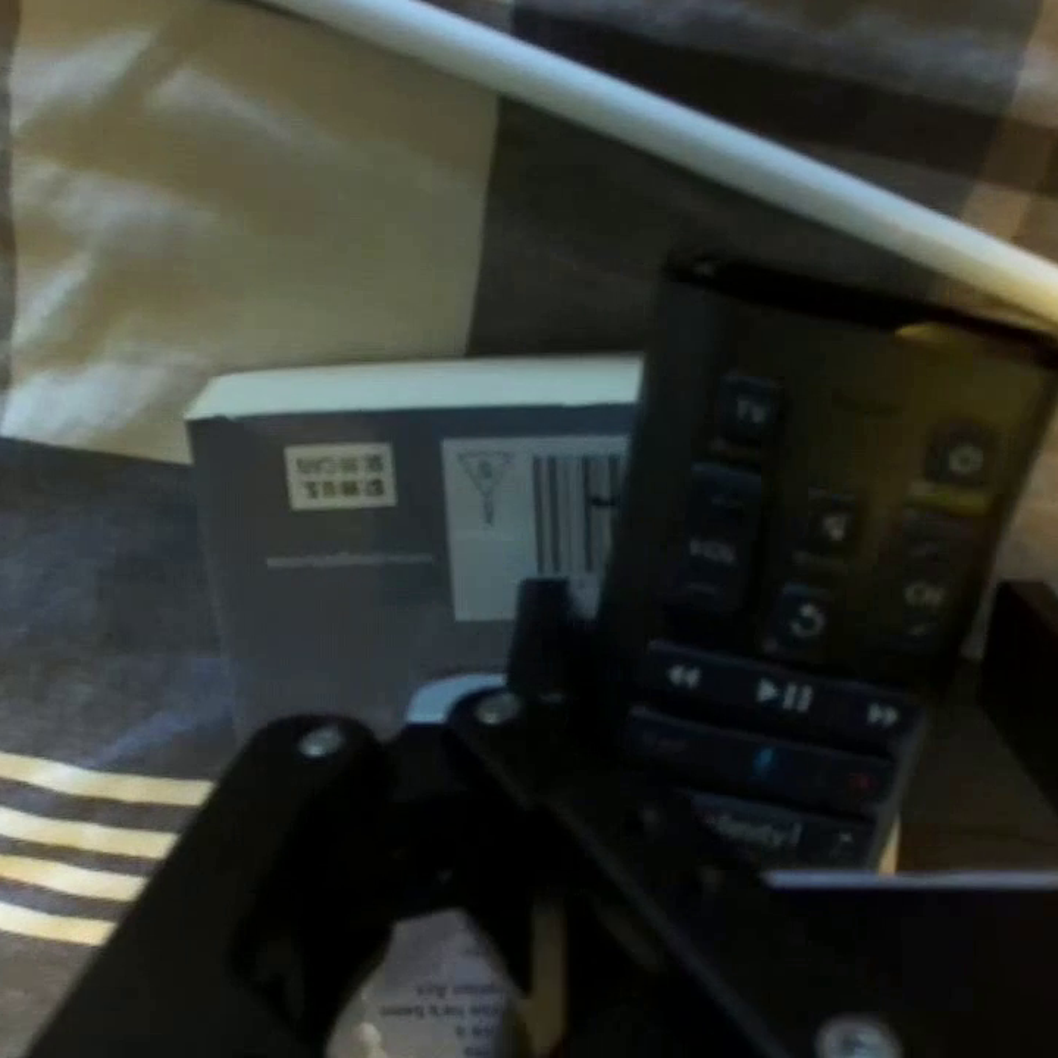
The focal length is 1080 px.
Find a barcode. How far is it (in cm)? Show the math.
Pixel: (573, 515)
Edges: (578, 456), (578, 576)
Apparent size = 576 − 456 = 120 px
Physical size ≈ 1.8 cm
Depth = focal length × physical size ÷ apparent size = 1080 × 1.8 ÷ 120 = 16.2 cm
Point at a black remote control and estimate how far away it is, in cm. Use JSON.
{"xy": [830, 515], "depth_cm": 13.5}
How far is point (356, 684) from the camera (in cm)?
16.7
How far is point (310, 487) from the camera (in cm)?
15.8
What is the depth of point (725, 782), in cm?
14.8
